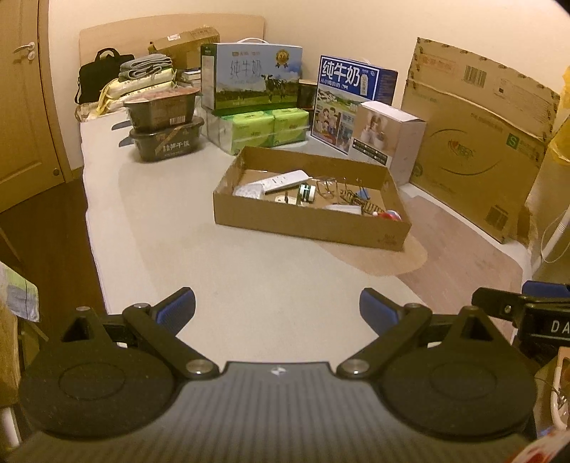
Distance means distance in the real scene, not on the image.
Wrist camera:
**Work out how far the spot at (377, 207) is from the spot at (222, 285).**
36.5 cm

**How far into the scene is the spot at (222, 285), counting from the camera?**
36.5 cm

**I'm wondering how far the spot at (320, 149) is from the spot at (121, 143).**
64.2 cm

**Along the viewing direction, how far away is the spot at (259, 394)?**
5.1 cm

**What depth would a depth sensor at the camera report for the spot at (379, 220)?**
41.1 cm

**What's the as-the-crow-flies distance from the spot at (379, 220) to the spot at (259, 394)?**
40.1 cm

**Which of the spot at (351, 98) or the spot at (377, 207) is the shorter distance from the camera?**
The spot at (377, 207)

